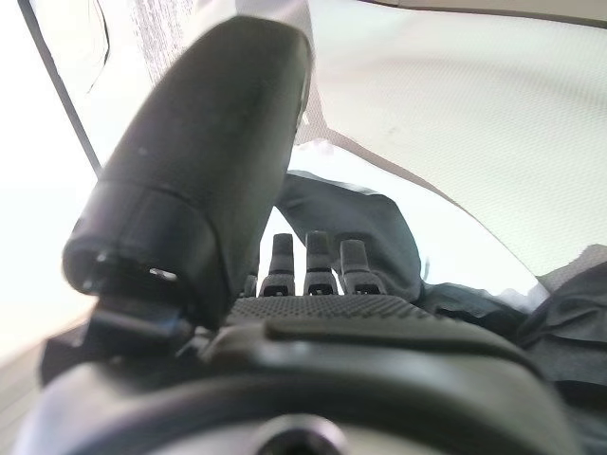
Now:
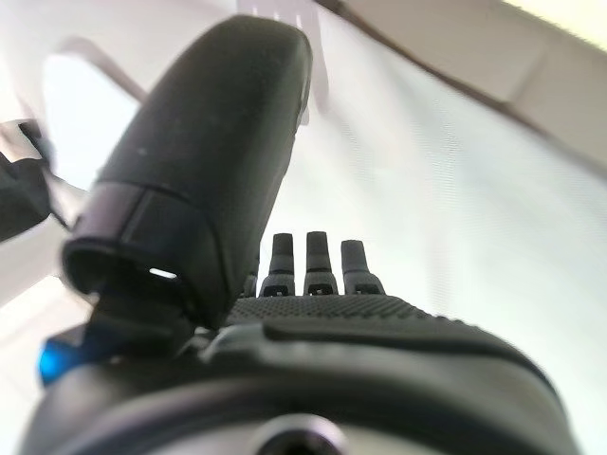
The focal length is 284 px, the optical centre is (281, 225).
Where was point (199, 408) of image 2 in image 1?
on the gripper
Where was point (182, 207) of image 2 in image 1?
on the gripper
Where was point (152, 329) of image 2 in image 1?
on the gripper
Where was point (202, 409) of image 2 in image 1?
on the gripper
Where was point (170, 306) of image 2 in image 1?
on the gripper
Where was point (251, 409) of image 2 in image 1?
on the gripper
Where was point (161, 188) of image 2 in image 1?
on the gripper
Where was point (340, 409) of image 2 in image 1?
on the gripper
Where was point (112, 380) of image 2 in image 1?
on the gripper
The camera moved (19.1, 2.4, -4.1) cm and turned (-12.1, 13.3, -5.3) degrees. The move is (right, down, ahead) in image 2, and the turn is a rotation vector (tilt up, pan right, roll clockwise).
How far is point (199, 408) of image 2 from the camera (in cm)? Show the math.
Same point in image 1: it moves with the camera, so can't triangulate
Estimated depth ≈ 4.9 cm
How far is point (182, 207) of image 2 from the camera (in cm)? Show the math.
Same point in image 1: it moves with the camera, so can't triangulate
Estimated depth ≈ 5.1 cm
